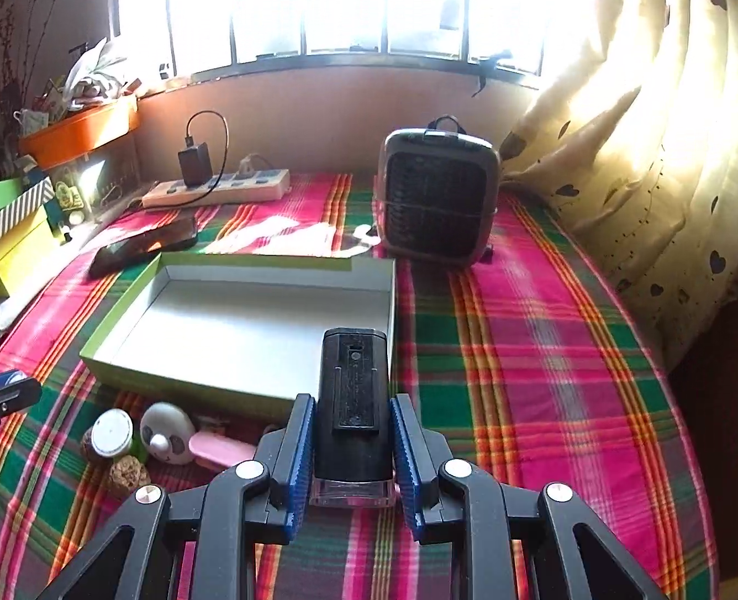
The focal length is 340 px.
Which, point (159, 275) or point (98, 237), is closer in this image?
point (159, 275)

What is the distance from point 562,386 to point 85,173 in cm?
77.3

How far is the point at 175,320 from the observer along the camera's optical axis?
277 mm

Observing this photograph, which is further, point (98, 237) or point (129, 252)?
point (98, 237)

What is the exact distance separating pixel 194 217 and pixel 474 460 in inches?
17.43

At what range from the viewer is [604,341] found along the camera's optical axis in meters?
0.275

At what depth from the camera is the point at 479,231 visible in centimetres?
31.2

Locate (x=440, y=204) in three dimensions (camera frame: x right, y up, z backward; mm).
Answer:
(68, 90, -307)

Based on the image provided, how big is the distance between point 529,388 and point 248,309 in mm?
246

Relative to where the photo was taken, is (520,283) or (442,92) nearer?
(520,283)

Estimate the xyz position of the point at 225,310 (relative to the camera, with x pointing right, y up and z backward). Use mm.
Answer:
(-129, -9, -289)

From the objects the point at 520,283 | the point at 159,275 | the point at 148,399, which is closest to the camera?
the point at 148,399

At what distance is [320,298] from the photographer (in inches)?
11.92

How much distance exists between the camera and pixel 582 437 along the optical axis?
7.83 inches

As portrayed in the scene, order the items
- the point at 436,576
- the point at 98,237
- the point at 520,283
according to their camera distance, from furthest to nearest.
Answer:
the point at 98,237, the point at 520,283, the point at 436,576

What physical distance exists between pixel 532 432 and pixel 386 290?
6.92 inches

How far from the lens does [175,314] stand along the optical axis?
0.931ft

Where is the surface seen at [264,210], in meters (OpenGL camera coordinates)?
(-0.146, 0.128, -0.452)

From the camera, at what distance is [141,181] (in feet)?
2.012

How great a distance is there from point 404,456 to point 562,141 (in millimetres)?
550

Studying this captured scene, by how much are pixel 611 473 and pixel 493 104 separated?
21.96 inches

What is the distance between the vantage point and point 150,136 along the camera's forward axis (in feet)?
1.842

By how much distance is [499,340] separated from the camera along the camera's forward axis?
0.898 feet
